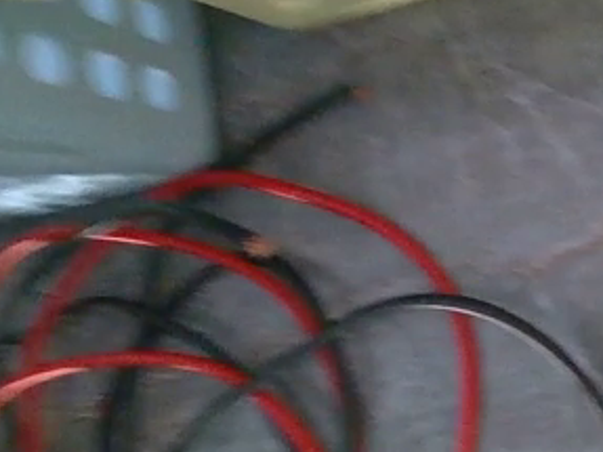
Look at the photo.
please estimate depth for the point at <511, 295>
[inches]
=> It's 6.4 in away.
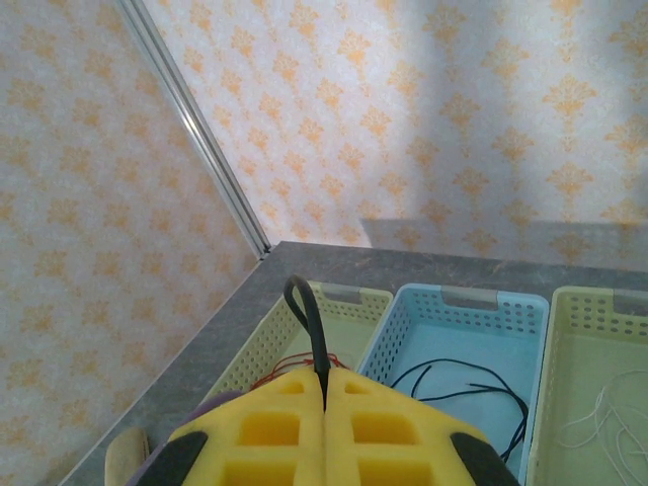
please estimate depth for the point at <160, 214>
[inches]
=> It's 33.2 in away.
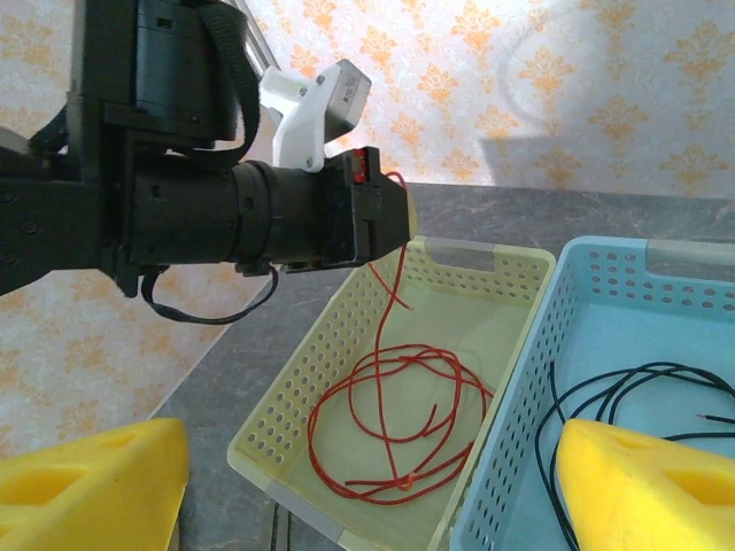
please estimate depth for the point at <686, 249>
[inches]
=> It's 14.1 in away.
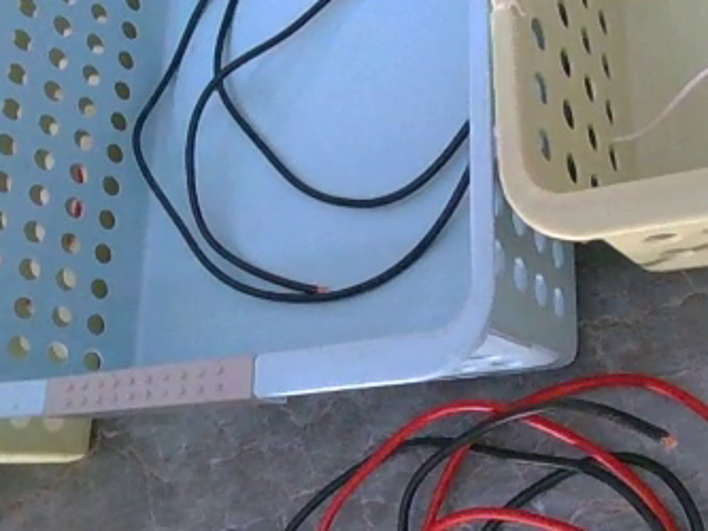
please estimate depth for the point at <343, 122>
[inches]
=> It's 12.6 in away.
